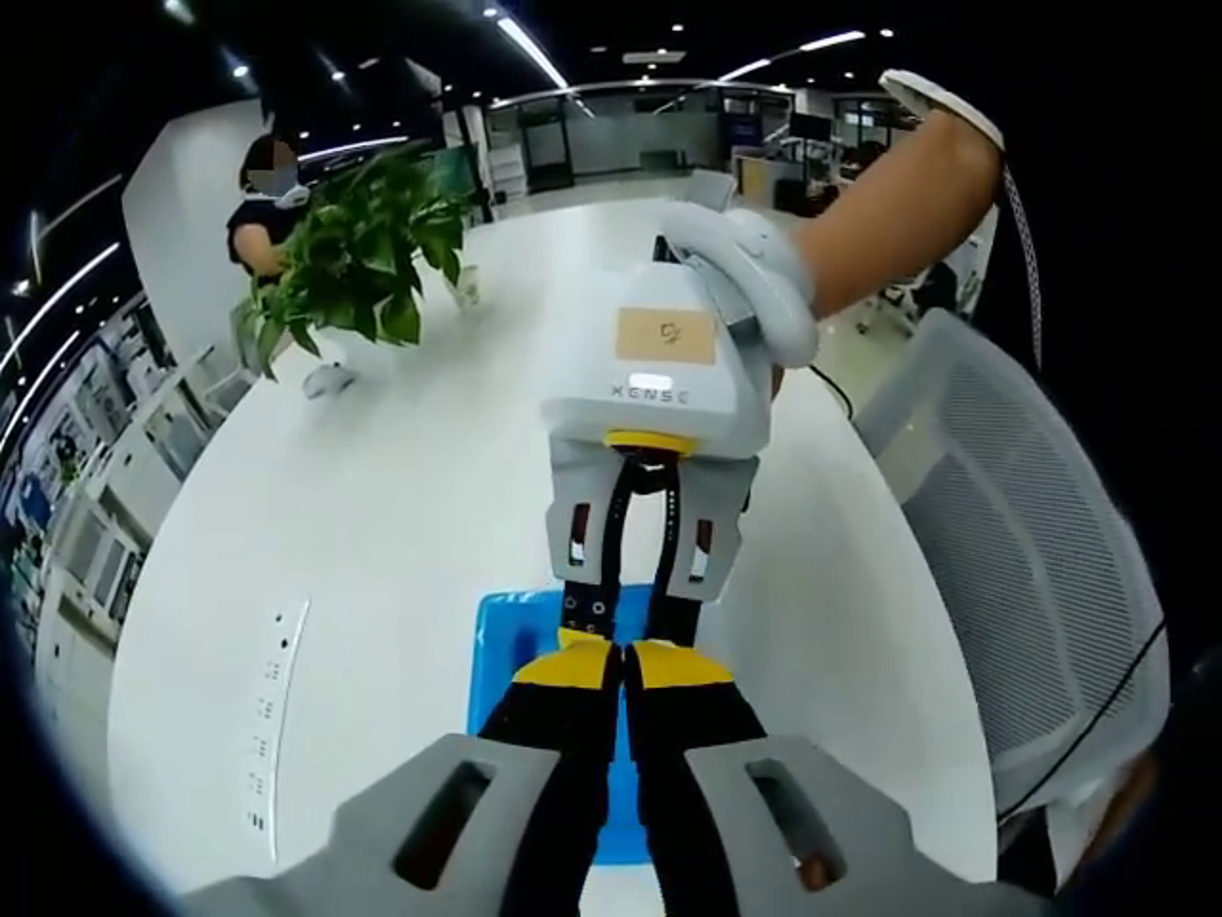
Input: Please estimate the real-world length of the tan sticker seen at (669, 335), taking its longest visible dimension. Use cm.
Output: 2.4 centimetres
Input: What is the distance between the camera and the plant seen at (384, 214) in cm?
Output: 37.6 centimetres
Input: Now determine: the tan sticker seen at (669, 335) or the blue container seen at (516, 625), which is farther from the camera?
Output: the blue container
